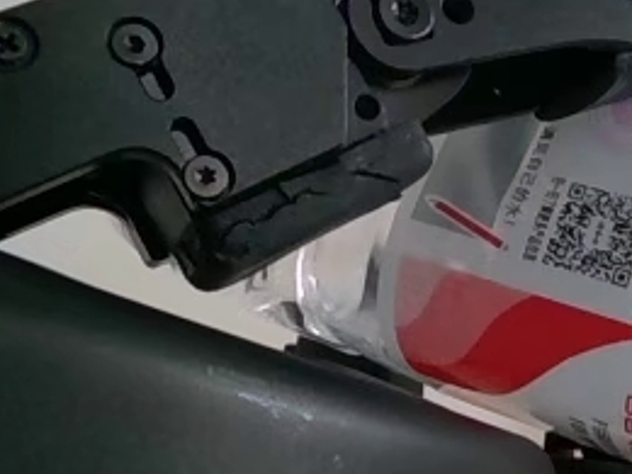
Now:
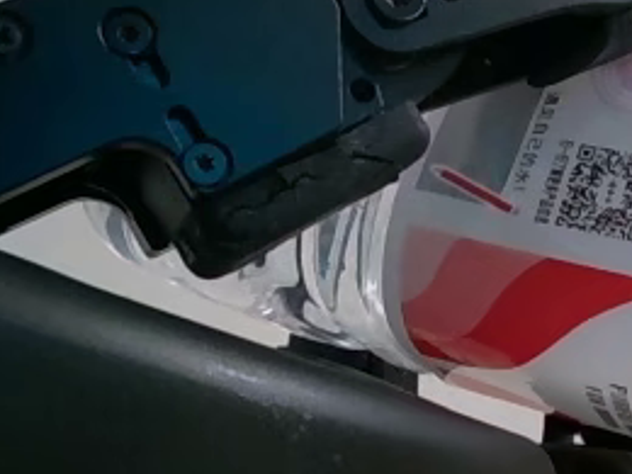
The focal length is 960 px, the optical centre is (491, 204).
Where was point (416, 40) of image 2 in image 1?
moved
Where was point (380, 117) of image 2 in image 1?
moved
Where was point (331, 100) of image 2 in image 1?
moved
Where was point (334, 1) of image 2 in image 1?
moved
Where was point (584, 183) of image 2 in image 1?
moved
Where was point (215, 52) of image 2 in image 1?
moved
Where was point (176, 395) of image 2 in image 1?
on the gripper
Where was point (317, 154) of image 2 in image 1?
on the gripper
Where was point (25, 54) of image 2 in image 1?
on the gripper
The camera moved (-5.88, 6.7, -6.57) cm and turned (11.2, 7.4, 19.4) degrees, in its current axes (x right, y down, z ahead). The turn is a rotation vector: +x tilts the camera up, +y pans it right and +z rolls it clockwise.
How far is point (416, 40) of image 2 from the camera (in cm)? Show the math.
Same point in image 1: it moved, so can't triangulate
Depth by eye ≈ 8.4 cm
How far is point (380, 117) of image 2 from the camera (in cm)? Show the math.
Same point in image 1: it moved, so can't triangulate
Depth by eye ≈ 8.4 cm
